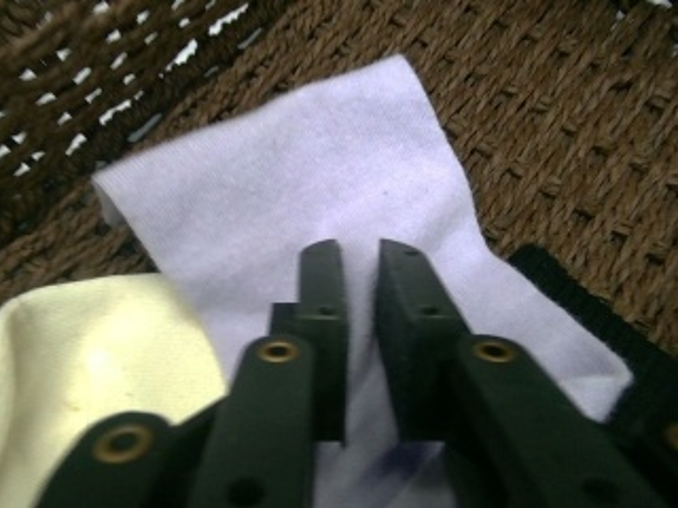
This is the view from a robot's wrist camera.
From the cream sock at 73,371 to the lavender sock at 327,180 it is 7.9 centimeters.
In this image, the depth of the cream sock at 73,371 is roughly 11.1 centimeters.
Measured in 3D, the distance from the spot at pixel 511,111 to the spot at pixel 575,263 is 5.6 centimeters.
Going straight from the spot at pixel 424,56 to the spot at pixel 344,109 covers 8.0 centimeters.
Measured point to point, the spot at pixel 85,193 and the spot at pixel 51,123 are 2.3 centimeters apart.
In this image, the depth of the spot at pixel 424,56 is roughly 16.7 centimeters.
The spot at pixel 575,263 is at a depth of 13.9 centimeters.
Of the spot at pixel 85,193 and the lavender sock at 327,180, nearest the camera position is the lavender sock at 327,180.
